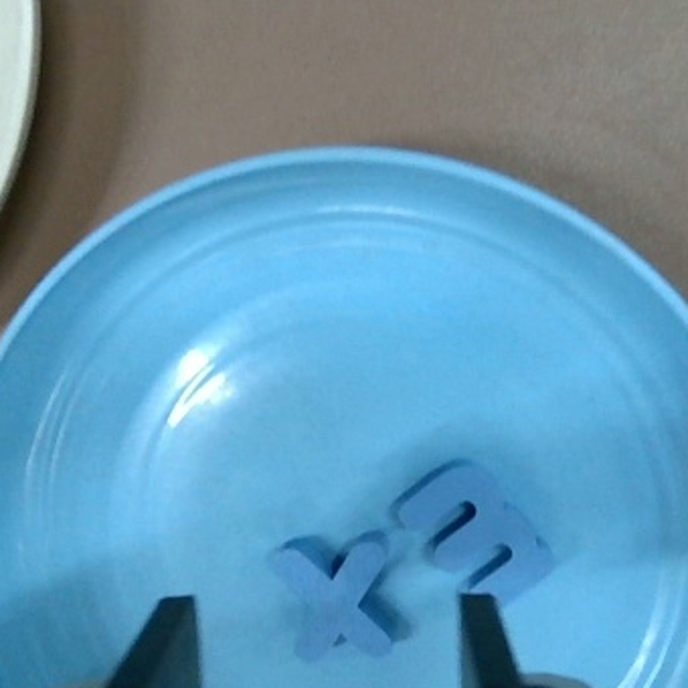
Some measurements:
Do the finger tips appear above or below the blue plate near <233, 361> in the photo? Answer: below
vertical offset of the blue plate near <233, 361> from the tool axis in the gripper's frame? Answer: up: 5.1 centimetres
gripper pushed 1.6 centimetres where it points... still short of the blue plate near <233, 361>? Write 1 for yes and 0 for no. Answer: 1
